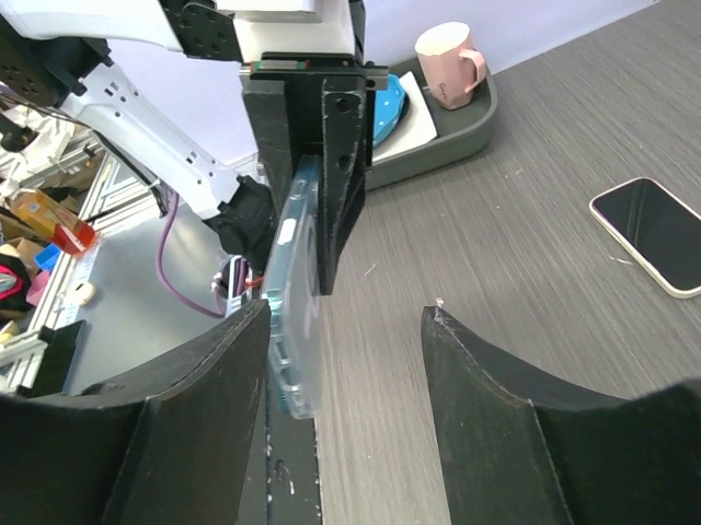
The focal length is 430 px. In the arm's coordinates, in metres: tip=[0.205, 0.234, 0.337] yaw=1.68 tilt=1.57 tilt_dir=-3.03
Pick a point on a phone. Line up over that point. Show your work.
Phone: at (653, 224)
Going straight down, the gripper lands at: (473, 496)
Error right in the picture ≈ 0.235 m
Error up in the picture ≈ 0.240 m
Picture right, in the arm's axes = (cos(yaw), sin(yaw)) = (cos(1.68), sin(1.68)) = (-0.109, 0.994)
Picture up, in the arm's axes = (-sin(yaw), cos(yaw)) = (-0.994, -0.109)
Move = error right · picture right + error up · picture up = 0.235 · (-0.109, 0.994) + 0.240 · (-0.994, -0.109) = (-0.264, 0.207) m
Goal = tip + move = (0.205, 0.234) + (-0.264, 0.207) = (-0.059, 0.441) m
Length of the move = √((-0.264)² + 0.207²) = 0.335 m
Lined up already (within 0.02 m)? 0.335 ≥ 0.02, so no
